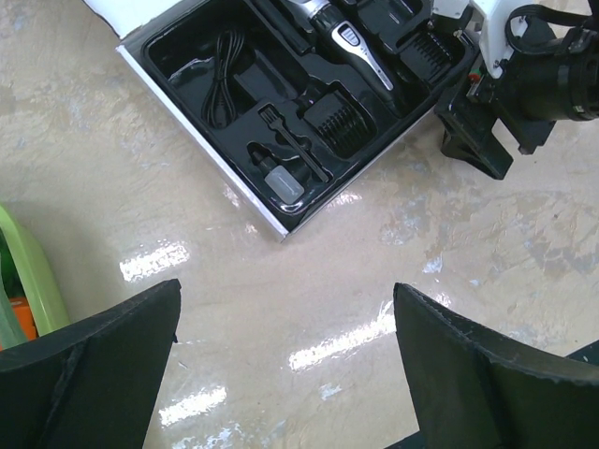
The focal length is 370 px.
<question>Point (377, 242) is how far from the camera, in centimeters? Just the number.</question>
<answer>36.6</answer>
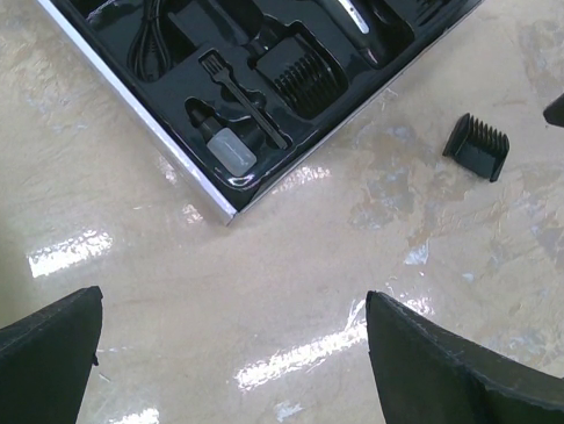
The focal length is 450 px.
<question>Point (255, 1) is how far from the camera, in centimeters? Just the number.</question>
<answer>32.1</answer>
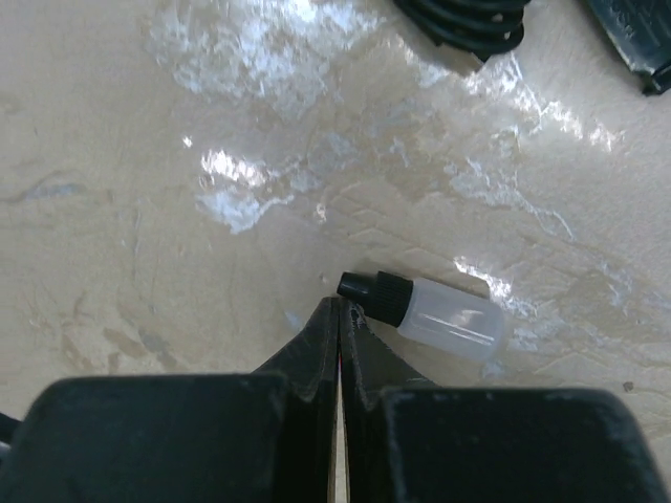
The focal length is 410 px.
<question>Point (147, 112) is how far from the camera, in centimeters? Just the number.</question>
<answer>13.7</answer>
